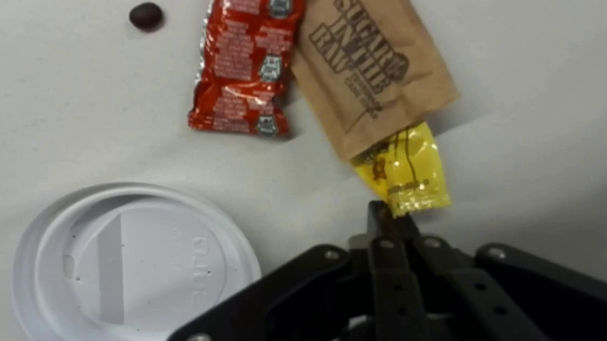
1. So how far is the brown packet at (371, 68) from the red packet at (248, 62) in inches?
1.8 in
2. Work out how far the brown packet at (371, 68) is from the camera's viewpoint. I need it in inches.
5.6 in
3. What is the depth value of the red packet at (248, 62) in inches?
5.8 in
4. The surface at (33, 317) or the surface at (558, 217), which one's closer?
the surface at (33, 317)
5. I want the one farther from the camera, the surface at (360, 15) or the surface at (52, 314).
the surface at (52, 314)
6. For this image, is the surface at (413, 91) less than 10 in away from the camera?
yes
